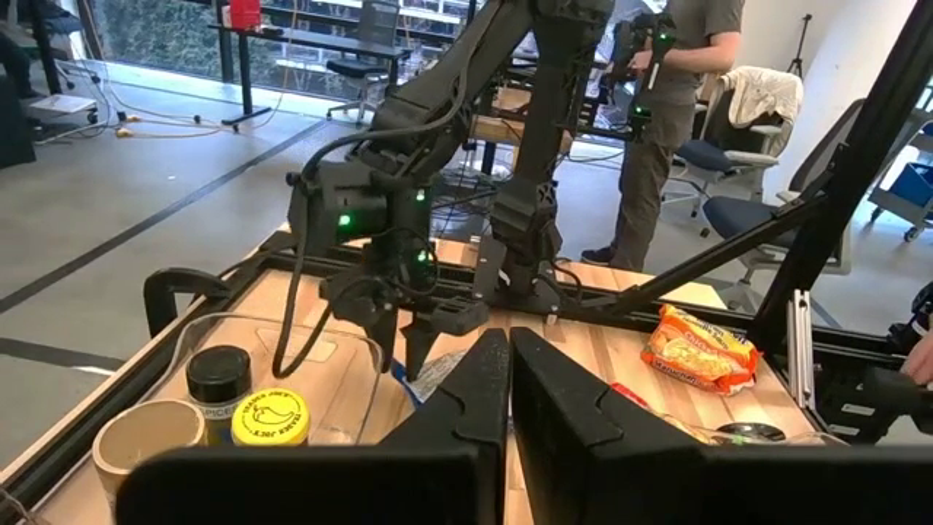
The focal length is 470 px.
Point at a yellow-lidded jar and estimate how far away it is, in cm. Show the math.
Position in the image: (270, 423)
Edges: (233, 417), (309, 417)
Apparent size = 309 - 233 = 76 px
True size ≈ 4.8 cm
Distance from the camera = focal length · true size / apparent size = 470 · 4.8 / 76 = 29.7 cm
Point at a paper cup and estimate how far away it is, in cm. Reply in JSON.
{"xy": [161, 425], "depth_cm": 29.6}
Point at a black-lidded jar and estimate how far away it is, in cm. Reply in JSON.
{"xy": [219, 378], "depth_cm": 34.3}
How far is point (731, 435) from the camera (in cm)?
50.7
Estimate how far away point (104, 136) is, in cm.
347.8
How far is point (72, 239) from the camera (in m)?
2.233
